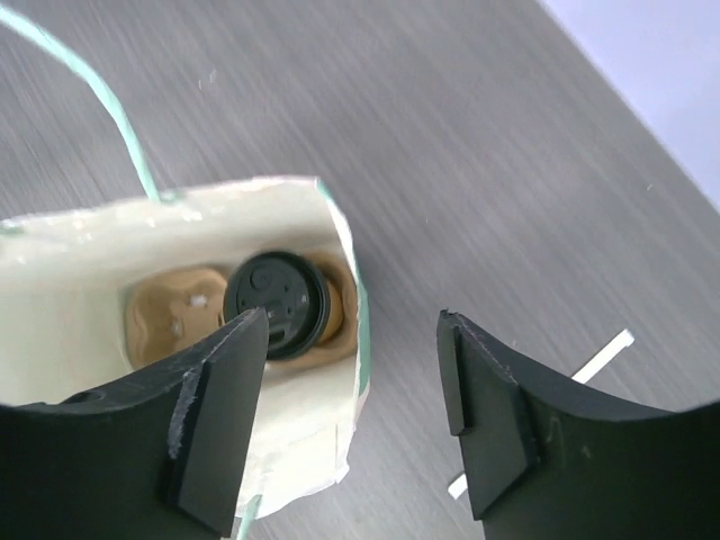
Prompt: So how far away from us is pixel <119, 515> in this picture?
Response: ~6.7 cm

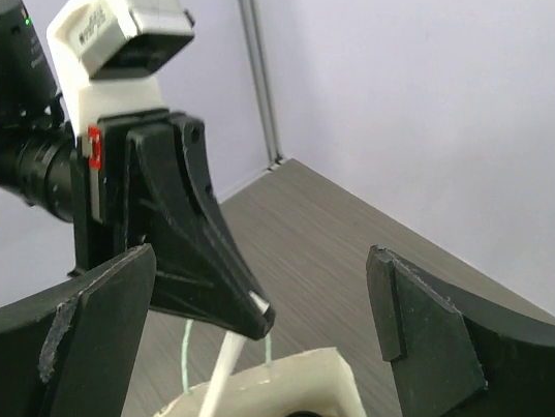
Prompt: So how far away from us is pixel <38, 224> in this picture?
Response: ~74.4 cm

